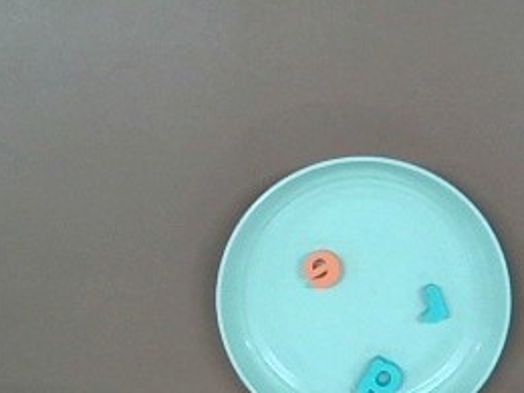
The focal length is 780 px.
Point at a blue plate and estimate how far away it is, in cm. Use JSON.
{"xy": [418, 305], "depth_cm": 54.3}
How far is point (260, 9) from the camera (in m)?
0.513
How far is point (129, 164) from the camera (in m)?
0.537
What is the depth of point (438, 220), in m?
0.529
